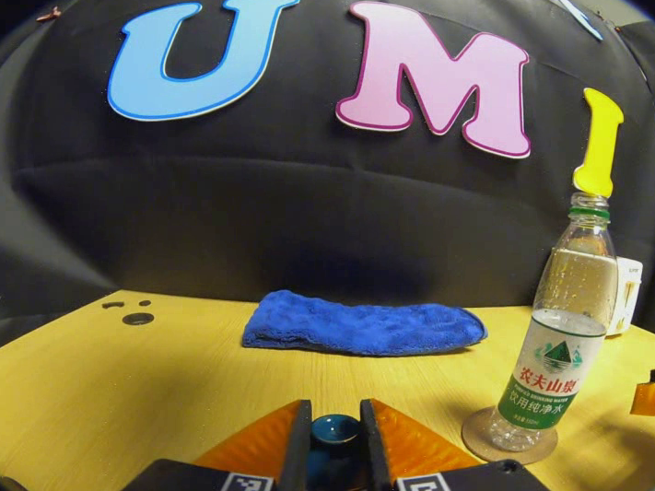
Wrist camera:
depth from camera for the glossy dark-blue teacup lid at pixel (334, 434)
4.1 inches

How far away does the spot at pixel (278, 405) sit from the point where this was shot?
9.2 inches

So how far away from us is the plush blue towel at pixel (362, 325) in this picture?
16.2 inches

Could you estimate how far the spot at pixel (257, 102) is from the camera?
15.1 inches

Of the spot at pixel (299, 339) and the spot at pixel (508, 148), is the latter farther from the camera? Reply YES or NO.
YES

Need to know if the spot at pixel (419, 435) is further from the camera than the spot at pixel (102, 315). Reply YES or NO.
NO

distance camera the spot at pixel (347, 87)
15.1 inches

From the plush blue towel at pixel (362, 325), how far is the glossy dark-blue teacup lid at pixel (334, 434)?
12.3 inches

